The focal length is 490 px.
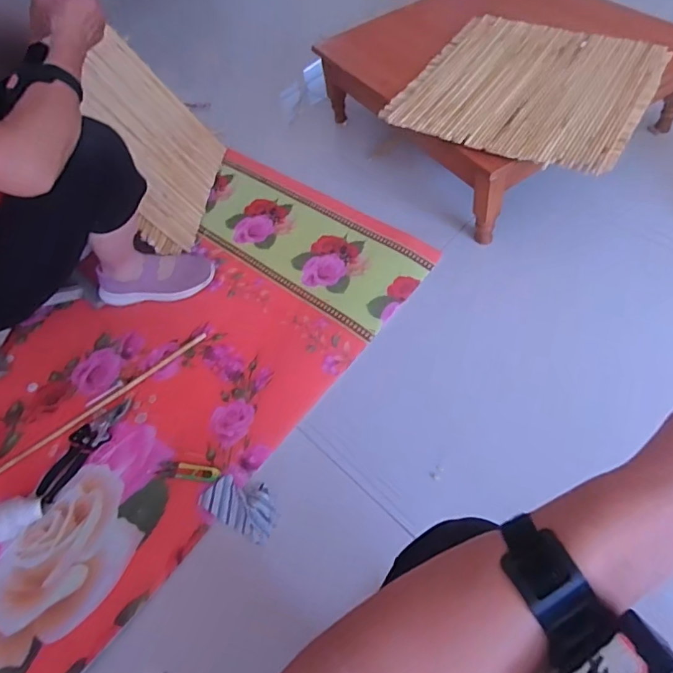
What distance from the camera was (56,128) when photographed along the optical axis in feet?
2.222

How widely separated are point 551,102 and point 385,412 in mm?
705

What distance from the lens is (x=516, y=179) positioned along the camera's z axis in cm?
88.5

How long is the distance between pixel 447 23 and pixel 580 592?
4.557 feet

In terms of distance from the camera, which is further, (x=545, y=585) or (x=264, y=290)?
(x=264, y=290)

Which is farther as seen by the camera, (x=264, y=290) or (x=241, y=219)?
(x=241, y=219)

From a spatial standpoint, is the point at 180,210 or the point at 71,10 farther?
the point at 180,210

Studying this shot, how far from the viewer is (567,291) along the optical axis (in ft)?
3.236

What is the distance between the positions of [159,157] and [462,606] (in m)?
1.198

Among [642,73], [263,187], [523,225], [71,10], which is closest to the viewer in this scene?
[71,10]

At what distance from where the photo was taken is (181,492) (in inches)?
34.91

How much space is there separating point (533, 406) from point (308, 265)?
1.855ft

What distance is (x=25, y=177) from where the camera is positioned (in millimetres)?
659

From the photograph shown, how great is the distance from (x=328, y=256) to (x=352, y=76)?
0.460m

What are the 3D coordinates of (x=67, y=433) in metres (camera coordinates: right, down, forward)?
(-0.515, 0.178, 0.992)

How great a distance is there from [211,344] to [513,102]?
0.810 metres

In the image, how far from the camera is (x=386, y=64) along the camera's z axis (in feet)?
3.796

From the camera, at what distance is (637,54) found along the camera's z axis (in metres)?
0.956

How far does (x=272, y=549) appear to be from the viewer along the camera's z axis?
0.834m

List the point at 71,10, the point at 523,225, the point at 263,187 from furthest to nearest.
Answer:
1. the point at 263,187
2. the point at 523,225
3. the point at 71,10

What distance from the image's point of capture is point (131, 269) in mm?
1080

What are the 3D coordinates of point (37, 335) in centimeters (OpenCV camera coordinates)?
(-68.2, -1.2, 115.2)

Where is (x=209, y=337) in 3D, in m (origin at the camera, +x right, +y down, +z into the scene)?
(-0.269, -0.006, 1.060)
